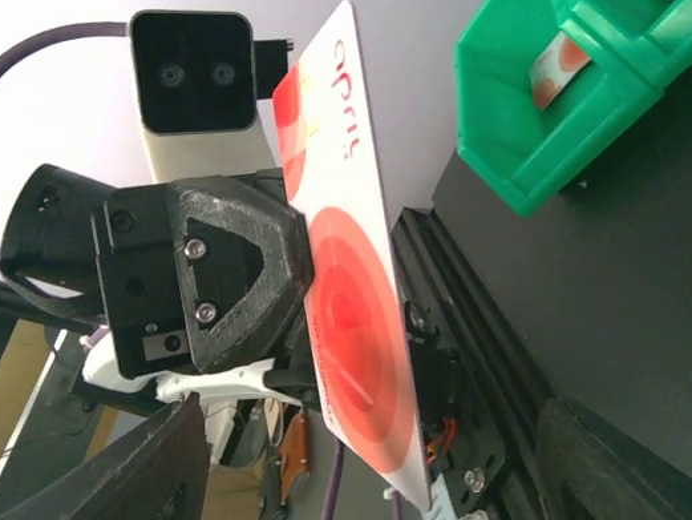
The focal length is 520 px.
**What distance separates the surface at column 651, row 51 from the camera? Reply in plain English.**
Looks like 26.6 cm.

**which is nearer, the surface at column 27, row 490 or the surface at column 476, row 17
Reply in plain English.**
That's the surface at column 476, row 17.

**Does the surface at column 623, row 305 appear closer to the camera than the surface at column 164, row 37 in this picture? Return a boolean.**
False

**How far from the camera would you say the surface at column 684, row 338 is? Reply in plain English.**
Depth: 24.9 cm.

